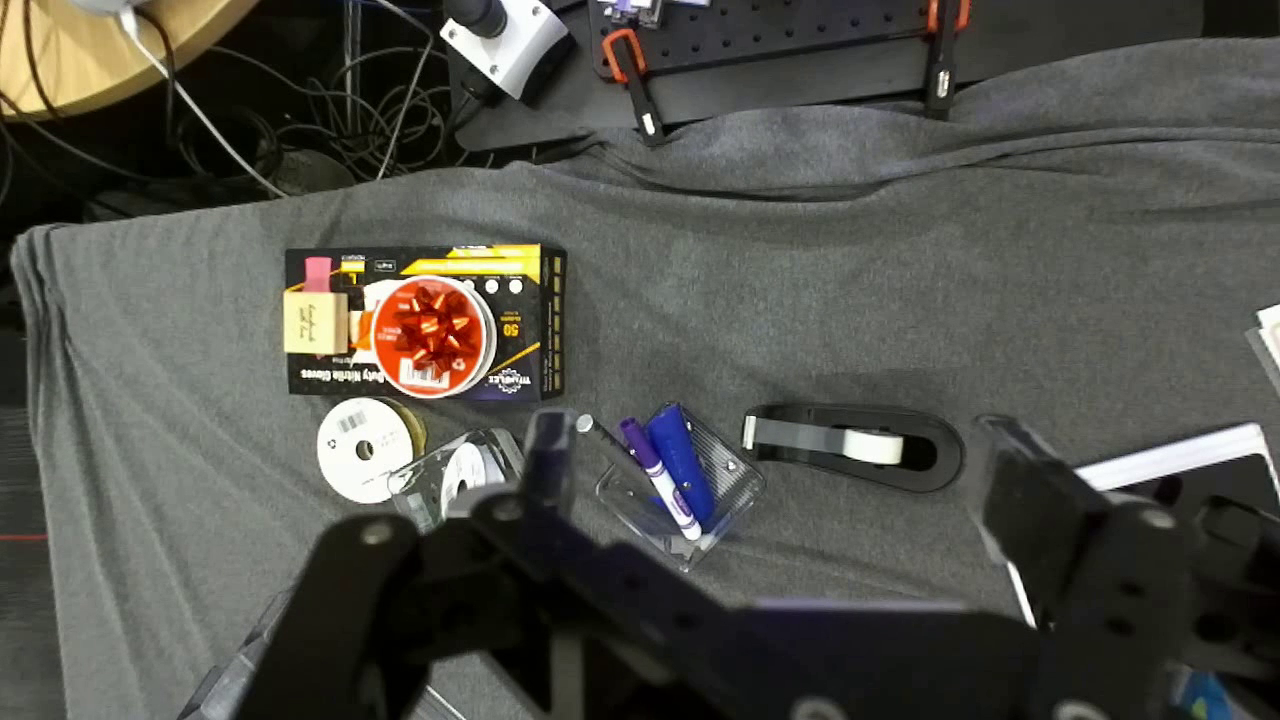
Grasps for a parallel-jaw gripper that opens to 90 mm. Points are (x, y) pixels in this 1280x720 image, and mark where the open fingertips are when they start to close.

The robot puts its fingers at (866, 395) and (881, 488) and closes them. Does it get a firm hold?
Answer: Yes

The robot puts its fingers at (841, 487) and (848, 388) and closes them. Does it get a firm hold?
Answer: Yes

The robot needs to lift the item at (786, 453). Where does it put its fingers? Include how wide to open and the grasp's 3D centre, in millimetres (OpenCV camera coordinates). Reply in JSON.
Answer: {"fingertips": [[838, 483], [846, 391]], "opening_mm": 74, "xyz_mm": [160, 60, 583]}

